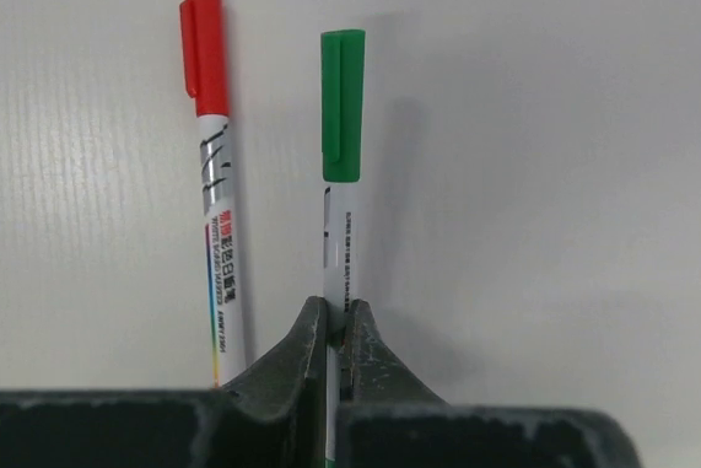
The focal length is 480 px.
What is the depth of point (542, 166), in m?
0.17
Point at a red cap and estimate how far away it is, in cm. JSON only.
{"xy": [205, 66], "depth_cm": 15.6}
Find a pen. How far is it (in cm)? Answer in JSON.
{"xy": [201, 20], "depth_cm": 15.6}
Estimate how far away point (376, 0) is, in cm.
17.0
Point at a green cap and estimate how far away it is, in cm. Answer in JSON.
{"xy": [341, 47], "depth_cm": 11.9}
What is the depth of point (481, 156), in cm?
17.2
